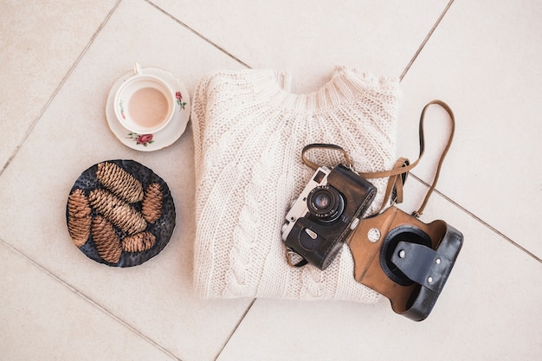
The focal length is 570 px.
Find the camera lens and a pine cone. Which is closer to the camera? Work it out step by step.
Camera lens: at (325, 203), depth ~ 80.5 cm
Pine cone: at (117, 211), depth ~ 88.8 cm
Depths: 80.5 < 88.8
Answer: camera lens
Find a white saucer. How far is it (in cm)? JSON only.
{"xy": [161, 134], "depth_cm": 92.2}
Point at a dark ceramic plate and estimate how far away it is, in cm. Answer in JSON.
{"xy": [154, 228], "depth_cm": 90.9}
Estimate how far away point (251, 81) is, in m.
0.896
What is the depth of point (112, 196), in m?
0.894
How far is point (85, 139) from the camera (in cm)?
94.7
